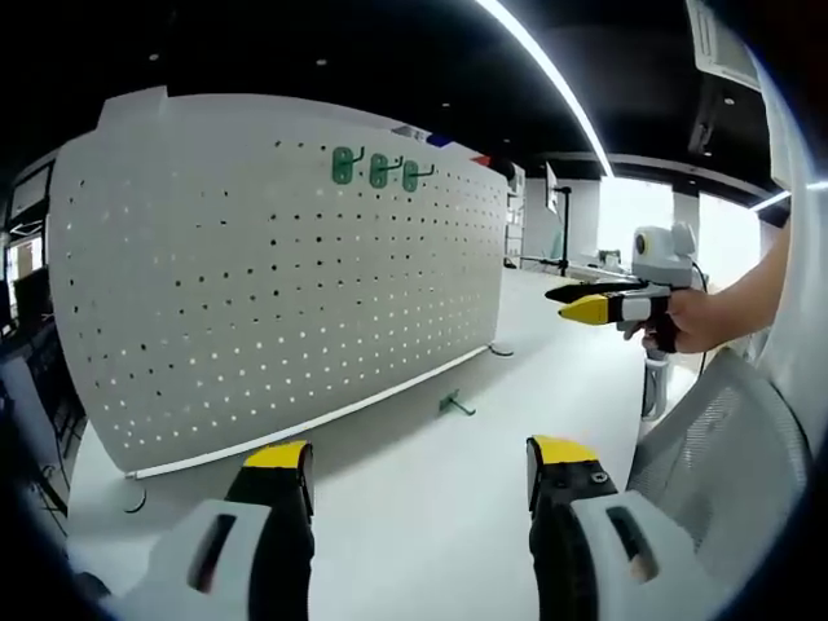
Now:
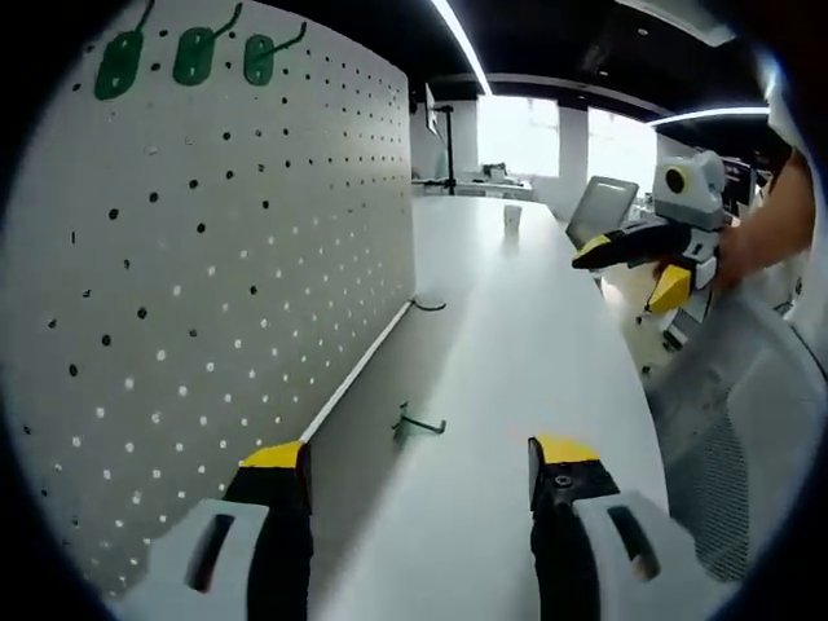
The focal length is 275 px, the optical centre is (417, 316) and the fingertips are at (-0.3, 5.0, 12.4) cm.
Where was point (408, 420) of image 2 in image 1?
[453, 401]
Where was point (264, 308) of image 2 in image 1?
[362, 315]
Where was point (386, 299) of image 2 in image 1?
[460, 339]
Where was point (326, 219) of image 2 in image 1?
[428, 273]
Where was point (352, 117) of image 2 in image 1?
[462, 212]
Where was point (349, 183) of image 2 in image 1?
[455, 253]
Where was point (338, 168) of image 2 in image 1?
[449, 244]
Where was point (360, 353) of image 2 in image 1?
[424, 369]
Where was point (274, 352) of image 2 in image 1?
[359, 341]
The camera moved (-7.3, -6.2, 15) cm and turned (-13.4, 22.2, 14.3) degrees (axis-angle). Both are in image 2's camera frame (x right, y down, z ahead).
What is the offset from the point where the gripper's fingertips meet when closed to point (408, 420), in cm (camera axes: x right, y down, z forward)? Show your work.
Match in image 1: (453, 401)
Lens distortion: small
Without the rotation = (453, 401) rotated by (13.4, -22.2, -14.3) degrees = (358, 337)
Disparity in y = 337 - 420 = -83 px
Pixels from centre = 337 - 316 = 21 px
Depth = (focal length * move down - pixels from centre * move ahead) / disparity = (275 * (-6.2) - 21 * 15) / (-83) = (-1705 - 315) / (-83) = -2020 / (-83) = 24.3 cm
Right of the camera ~ -0.8 cm
Down from the camera ~ 9.7 cm
Offset = (right, down, depth) - fingertips = (-0.8, 9.7, 24.3) - (-0.3, 5.0, 12.4) = (-0.5, 4.7, 11.9) cm
Is that point where the fingertips would close? no
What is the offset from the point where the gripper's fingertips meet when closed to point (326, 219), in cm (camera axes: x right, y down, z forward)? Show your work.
Match in image 1: (428, 273)
Lens distortion: too large to triangulate
Depth by eye ~ 21.7 cm
Right of the camera ~ -7.8 cm
Down from the camera ~ -8.4 cm
Offset = (right, down, depth) - fingertips = (-7.8, -8.4, 21.7) - (-0.3, 5.0, 12.4) = (-7.5, -13.4, 9.3) cm
Is that point where the fingertips would close? no
